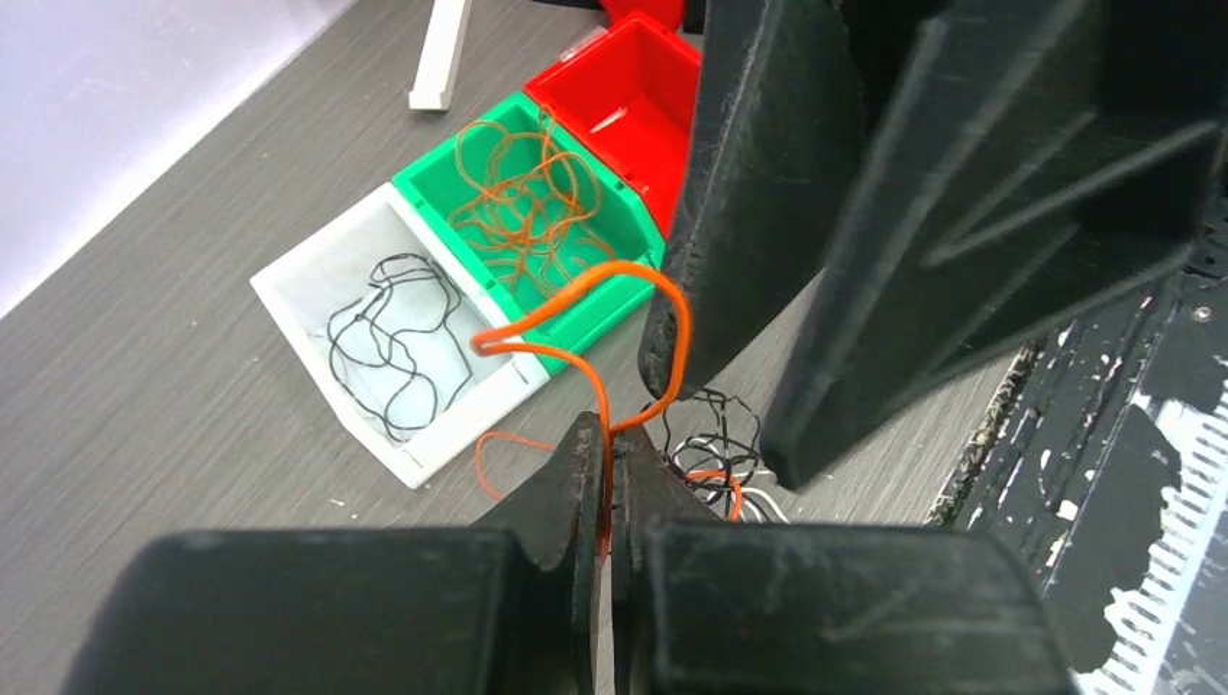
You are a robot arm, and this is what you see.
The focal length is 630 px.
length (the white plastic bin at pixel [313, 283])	18.5 centimeters
